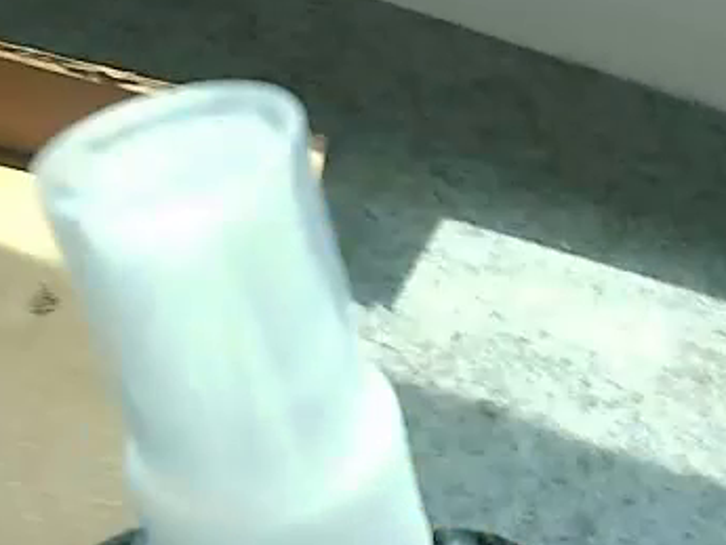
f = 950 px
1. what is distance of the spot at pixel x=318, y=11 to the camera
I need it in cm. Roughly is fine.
Approximately 41 cm
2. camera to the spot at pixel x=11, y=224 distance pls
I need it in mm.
Approximately 301 mm
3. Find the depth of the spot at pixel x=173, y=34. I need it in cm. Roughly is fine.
Approximately 38 cm
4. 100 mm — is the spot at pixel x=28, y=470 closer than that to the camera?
No
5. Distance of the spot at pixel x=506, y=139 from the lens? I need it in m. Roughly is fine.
Approximately 0.39 m
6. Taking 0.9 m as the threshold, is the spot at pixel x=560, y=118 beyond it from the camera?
No
